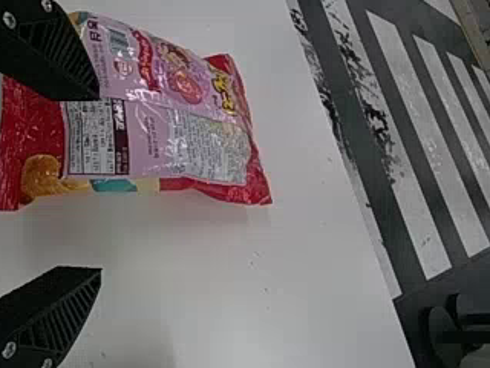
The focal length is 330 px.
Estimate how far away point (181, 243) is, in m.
0.30
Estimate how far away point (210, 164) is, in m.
0.28
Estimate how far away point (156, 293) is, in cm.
27.0
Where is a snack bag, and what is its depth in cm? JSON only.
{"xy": [158, 138], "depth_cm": 24.5}
